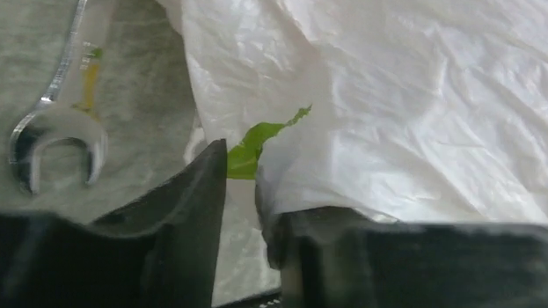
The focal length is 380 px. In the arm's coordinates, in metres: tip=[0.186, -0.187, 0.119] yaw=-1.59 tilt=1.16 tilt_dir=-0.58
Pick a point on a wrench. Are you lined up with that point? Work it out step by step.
Wrench: at (56, 137)
Where the gripper would land if lowered vertically: (107, 132)
Error right in the image: about -0.028 m
Error up in the image: about -0.001 m
Image right, in the arm's axes = (cos(yaw), sin(yaw)) = (cos(-1.59), sin(-1.59)) = (-0.019, -1.000)
Image up, in the arm's axes = (-sin(yaw), cos(yaw)) = (1.000, -0.019)
Move = error right * image right + error up * image up = -0.028 * (-0.019, -1.000) + (-0.001) * (1.000, -0.019) = (0.000, 0.028) m
Goal = tip + move = (0.186, -0.187) + (0.000, 0.028) = (0.186, -0.159) m
Distance to move = sqrt(0.000^2 + 0.028^2) = 0.028 m
Lined up (within 0.02 m)? 0.028 >= 0.02, so no
